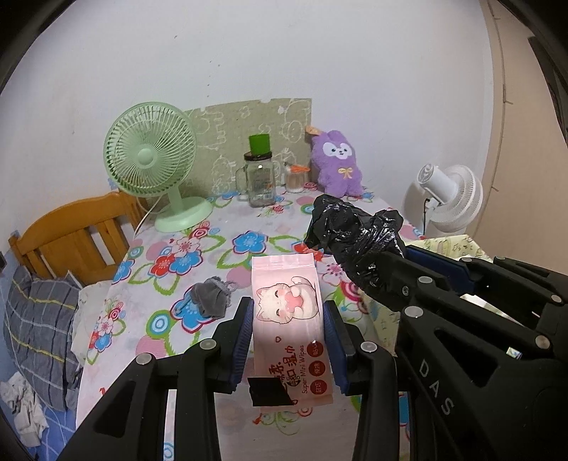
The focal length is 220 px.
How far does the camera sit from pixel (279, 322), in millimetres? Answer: 113 millimetres from the camera.
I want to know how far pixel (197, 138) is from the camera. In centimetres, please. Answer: Depth: 54.4 centimetres.
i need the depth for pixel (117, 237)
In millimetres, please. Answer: About 608 millimetres.
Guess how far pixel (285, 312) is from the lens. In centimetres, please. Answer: Its depth is about 11.6 centimetres.
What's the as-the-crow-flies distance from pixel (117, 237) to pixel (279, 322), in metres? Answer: That's roughly 0.781 metres.
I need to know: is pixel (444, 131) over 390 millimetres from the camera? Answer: yep
